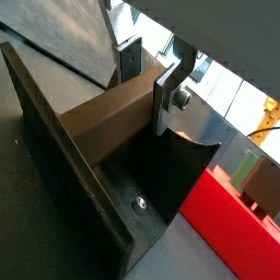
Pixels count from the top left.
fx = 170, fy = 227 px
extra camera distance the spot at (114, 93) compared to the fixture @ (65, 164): 0.043 m.
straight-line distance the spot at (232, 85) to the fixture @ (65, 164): 1.457 m.
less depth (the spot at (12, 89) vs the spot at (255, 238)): The spot at (12, 89).
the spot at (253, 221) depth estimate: 0.179 m.
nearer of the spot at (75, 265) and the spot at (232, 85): The spot at (75, 265).
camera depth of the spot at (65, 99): 0.213 m.
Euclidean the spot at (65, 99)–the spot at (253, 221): 0.239 m.
